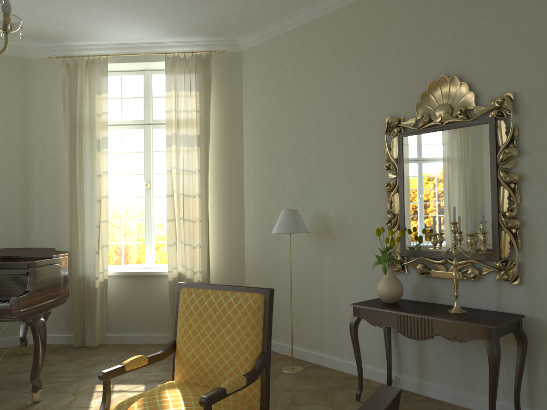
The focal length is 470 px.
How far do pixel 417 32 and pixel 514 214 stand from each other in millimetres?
1714

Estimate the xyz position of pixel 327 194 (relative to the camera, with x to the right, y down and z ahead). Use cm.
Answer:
(53, -10, 469)

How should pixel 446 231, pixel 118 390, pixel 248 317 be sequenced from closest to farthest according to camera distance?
pixel 248 317
pixel 446 231
pixel 118 390

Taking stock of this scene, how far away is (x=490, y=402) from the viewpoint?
9.81 feet

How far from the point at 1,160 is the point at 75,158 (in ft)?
2.92

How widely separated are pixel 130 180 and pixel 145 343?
2025 millimetres

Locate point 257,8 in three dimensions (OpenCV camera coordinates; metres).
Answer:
(-0.17, -1.99, 4.81)

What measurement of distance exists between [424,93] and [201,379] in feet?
9.15

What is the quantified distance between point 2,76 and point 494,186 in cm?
552

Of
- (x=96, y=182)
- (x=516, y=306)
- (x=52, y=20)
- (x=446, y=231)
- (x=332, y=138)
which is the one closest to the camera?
(x=516, y=306)

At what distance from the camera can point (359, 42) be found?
4.41m

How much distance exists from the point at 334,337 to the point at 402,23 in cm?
295

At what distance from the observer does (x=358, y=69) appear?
441cm

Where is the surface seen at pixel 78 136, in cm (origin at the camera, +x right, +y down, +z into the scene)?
(-230, -81, 560)

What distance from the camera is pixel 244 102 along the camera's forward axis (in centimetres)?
567

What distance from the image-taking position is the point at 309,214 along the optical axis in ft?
16.0

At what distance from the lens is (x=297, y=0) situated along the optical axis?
463cm

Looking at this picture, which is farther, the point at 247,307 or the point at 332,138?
the point at 332,138

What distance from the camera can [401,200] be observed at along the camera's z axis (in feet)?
13.1

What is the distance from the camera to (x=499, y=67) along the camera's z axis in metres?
3.46

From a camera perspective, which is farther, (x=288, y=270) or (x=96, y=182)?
(x=96, y=182)

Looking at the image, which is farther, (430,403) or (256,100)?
(256,100)

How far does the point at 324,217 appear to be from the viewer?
4713 mm
